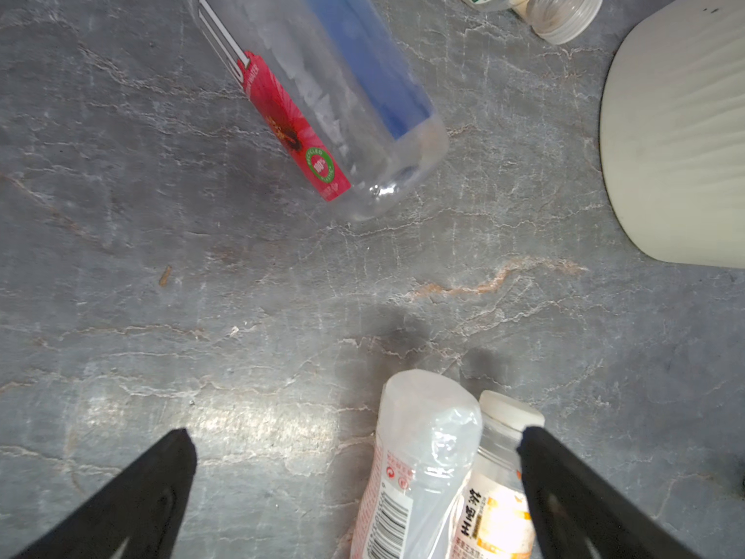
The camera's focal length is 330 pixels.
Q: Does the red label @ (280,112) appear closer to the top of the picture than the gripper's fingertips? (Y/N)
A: Y.
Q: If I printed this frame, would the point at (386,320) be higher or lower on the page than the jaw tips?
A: Higher.
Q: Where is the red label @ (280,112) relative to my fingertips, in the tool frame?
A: Left: 2.8 centimeters, up: 7.8 centimeters, forward: 9.5 centimeters.
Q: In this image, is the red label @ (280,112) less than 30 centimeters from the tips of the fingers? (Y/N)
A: Y.
